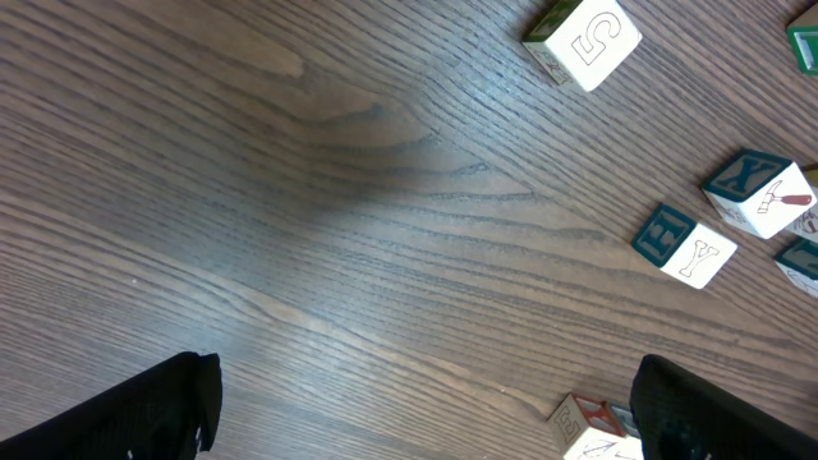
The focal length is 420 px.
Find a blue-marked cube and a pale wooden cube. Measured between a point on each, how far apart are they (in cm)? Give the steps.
Blue-marked cube: at (796, 261), depth ≈ 24.4 cm
Pale wooden cube: at (759, 193), depth ≈ 20.3 cm
Offset in the image plane ≈ 6.8 cm
Depth offset = 24.4 − 20.3 = 4.1 cm
Distance = √(offset in the image plane² + depth offset²) = √(6.8² + 4.1²) = 7.9 cm
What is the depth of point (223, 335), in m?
0.24
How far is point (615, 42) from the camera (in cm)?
16.7
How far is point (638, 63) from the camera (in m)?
0.20
